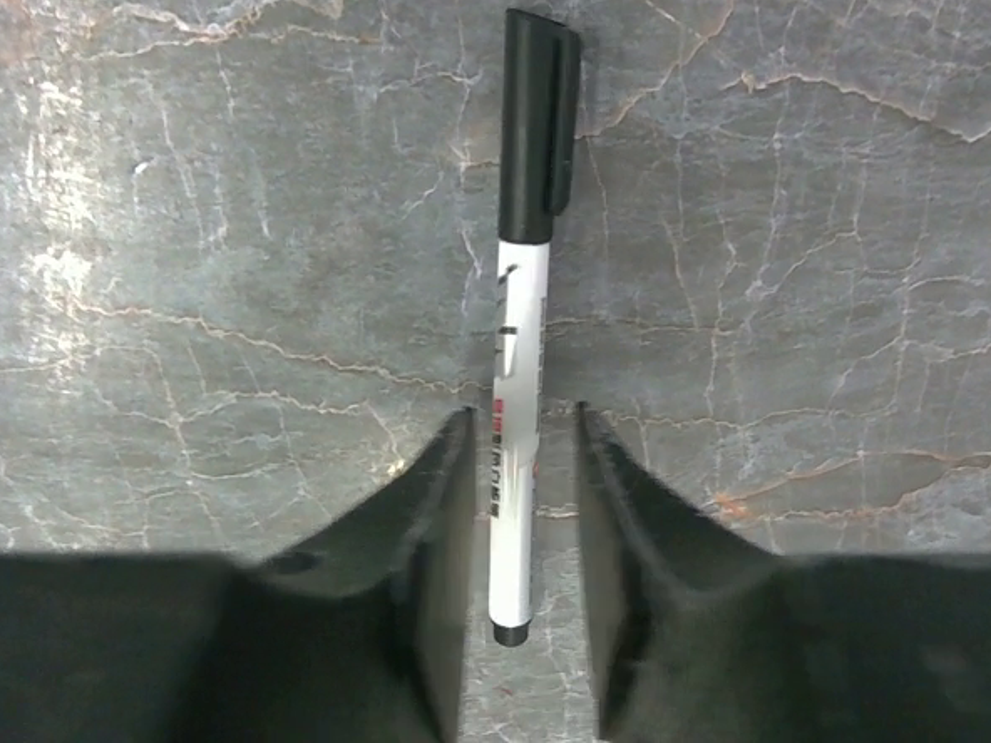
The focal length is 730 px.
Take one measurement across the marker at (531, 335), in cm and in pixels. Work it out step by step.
Real size ≈ 13.7 cm
Opposite edges: (521, 643), (543, 20)
Size in pixels = √((543 - 521)² + (643 - 20)²) = 623 px
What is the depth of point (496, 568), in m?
0.161
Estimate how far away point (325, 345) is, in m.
0.153
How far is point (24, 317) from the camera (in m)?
0.143
